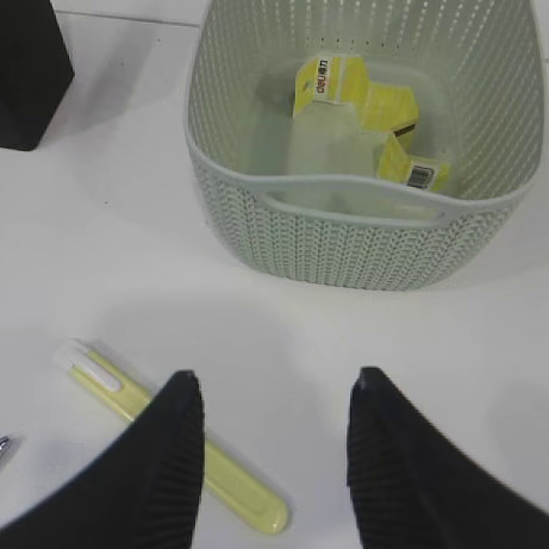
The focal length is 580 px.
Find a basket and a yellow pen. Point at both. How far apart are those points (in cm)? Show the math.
Basket: pixel (468, 54), depth ≈ 36.3 cm
Yellow pen: pixel (237, 488), depth ≈ 24.5 cm
Difference in the image plane ≈ 26.0 cm
Depth difference = 36.3 - 24.5 = 11.8 cm
Straight-line distance = √(difference in the image plane² + depth difference²) = √(26.0² + 11.8²) = 28.6 cm
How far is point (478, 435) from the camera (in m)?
0.265
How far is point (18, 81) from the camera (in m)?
0.323
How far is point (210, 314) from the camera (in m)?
0.297
